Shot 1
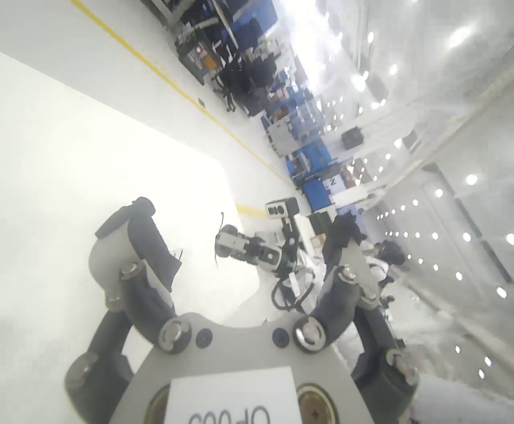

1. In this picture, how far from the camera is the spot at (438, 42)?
330.3 centimeters
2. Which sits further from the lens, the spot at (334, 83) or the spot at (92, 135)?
the spot at (334, 83)
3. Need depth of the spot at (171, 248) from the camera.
44.1 centimeters
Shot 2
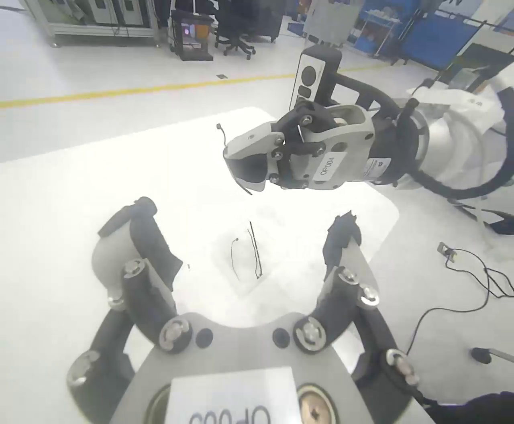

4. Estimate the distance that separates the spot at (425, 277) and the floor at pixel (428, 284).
3.9 centimeters
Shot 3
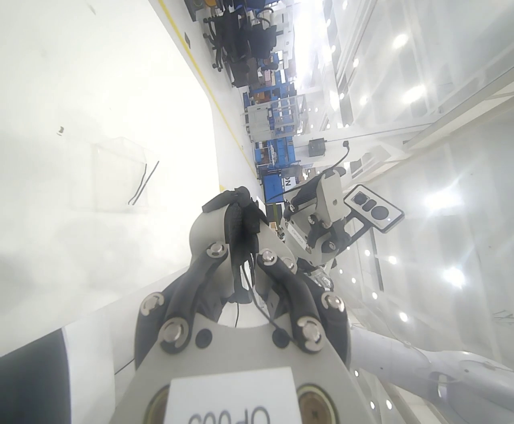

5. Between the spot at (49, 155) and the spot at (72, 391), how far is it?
58.9 centimeters
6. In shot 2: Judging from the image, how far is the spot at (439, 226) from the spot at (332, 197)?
163.6 centimeters
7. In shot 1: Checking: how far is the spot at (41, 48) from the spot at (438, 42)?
567.3 centimeters
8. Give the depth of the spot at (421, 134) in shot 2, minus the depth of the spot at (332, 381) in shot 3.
8.7 centimeters
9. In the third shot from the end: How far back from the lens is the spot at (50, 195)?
28.9 centimeters
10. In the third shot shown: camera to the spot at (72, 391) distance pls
43.1 centimeters
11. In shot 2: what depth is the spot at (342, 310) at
6.9 centimeters
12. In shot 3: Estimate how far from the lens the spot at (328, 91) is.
546.5 centimeters
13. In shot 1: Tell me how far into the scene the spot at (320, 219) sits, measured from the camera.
311.6 centimeters
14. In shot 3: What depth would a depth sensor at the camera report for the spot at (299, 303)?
6.9 centimeters
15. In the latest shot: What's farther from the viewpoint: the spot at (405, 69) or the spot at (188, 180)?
the spot at (405, 69)
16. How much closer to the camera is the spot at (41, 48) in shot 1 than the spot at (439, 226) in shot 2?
39.0 centimeters
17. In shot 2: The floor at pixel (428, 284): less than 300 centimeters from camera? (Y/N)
Y
